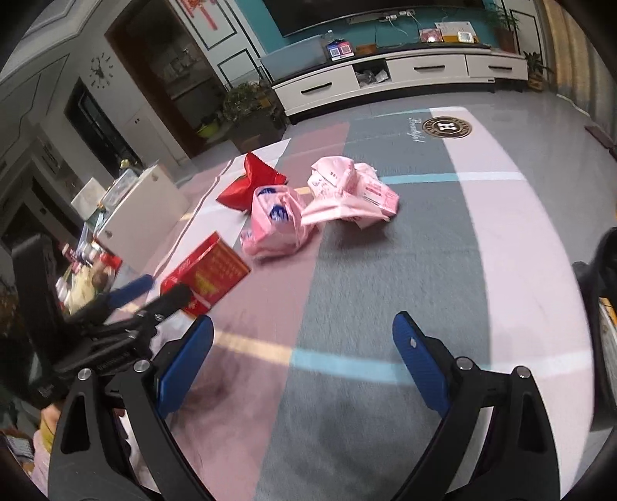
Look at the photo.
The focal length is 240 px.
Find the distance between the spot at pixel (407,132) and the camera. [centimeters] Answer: Approximately 31.2 centimeters.
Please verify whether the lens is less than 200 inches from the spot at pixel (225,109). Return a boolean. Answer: true
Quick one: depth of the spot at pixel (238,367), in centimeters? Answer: The spot at pixel (238,367) sits about 19.2 centimeters away.
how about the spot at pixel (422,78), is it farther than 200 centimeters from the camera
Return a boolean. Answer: false
